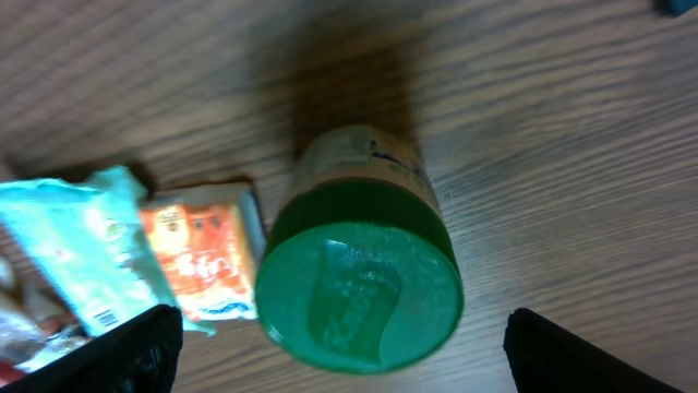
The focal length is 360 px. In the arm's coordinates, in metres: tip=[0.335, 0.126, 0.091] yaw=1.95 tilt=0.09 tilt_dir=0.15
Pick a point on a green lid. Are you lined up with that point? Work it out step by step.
Green lid: pixel (360, 287)
Where the gripper would land: (346, 286)
Offset right in the picture ≈ 0.004 m
Offset up in the picture ≈ -0.001 m
Picture right, in the arm's axes = (cos(yaw), sin(yaw)) = (cos(1.95), sin(1.95)) = (-0.370, 0.929)
Picture up, in the arm's axes = (-sin(yaw), cos(yaw)) = (-0.929, -0.370)
Move = offset right × picture right + offset up × picture up = 0.004 × (-0.370, 0.929) + (-0.001) × (-0.929, -0.370) = (-0.001, 0.004) m
Goal = tip + move = (0.335, 0.126) + (-0.001, 0.004) = (0.334, 0.130) m
Distance to move = √((-0.001)² + 0.004²) = 0.004 m
Lined up (within 0.02 m)? 0.004 < 0.02, so yes
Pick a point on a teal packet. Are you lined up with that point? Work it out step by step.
Teal packet: pixel (73, 225)
Where the gripper would land: (346, 286)
Offset right in the picture ≈ -0.130 m
Offset up in the picture ≈ -0.017 m (as if seen from straight overhead; perspective puts the point's pixel above the landing spot)
Picture right, in the arm's axes = (cos(yaw), sin(yaw)) = (cos(1.95), sin(1.95)) = (-0.370, 0.929)
Picture up, in the arm's axes = (-sin(yaw), cos(yaw)) = (-0.929, -0.370)
Move = offset right × picture right + offset up × picture up = -0.130 × (-0.370, 0.929) + (-0.017) × (-0.929, -0.370) = (0.064, -0.114) m
Goal = tip + move = (0.335, 0.126) + (0.064, -0.114) = (0.399, 0.012) m
Distance to move = √(0.064² + (-0.114)²) = 0.131 m
Lined up (within 0.02 m)? 0.131 ≥ 0.02, so no
